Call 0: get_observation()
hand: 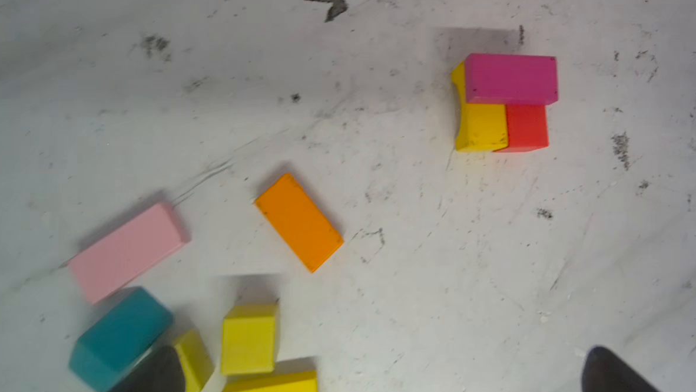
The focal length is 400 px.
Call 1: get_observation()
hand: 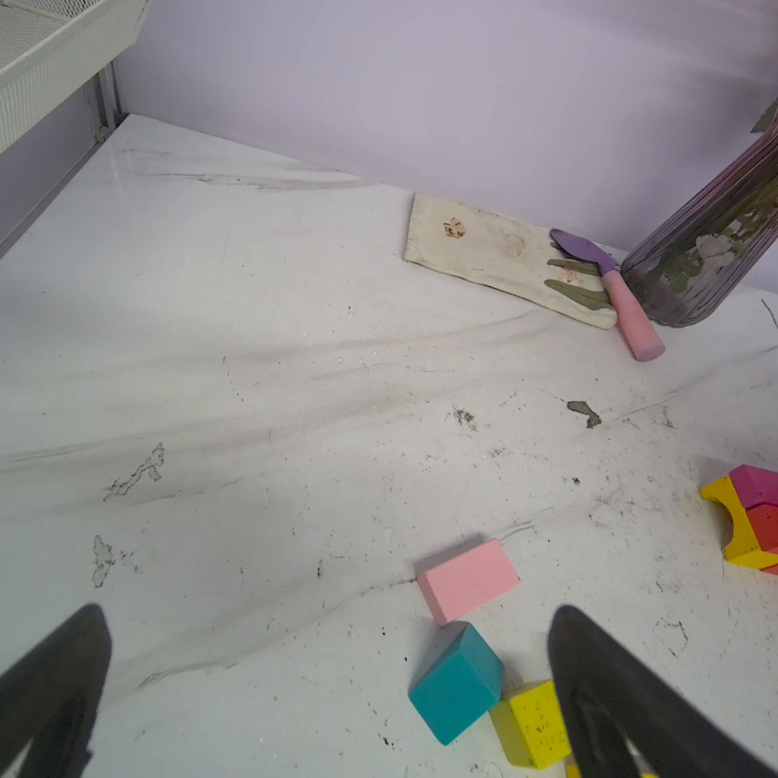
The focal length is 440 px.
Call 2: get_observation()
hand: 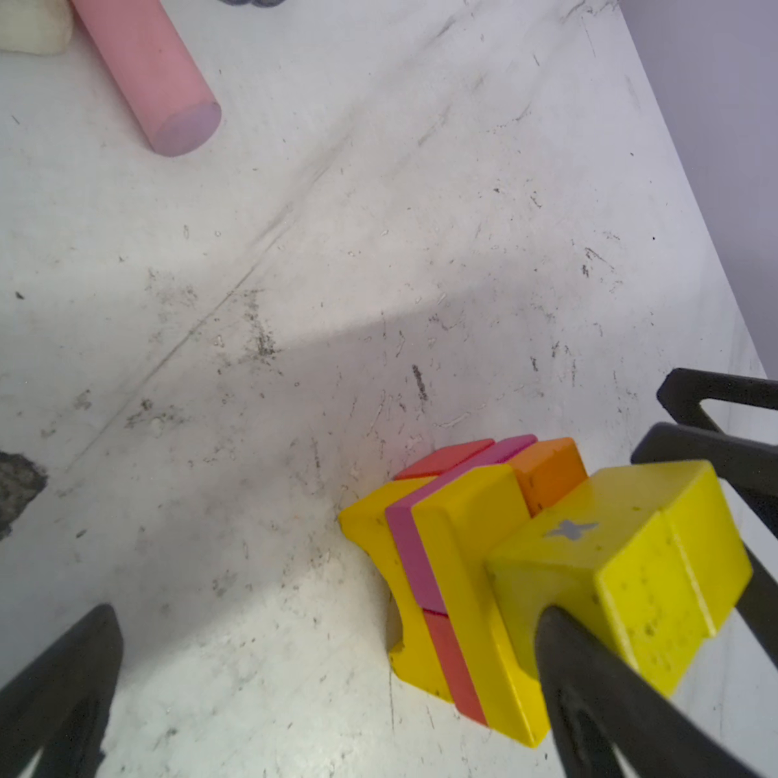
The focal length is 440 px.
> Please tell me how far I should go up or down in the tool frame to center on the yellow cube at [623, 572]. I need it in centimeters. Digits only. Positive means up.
1.6
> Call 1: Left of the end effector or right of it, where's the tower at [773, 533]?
right
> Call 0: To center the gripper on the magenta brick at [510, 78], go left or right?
right
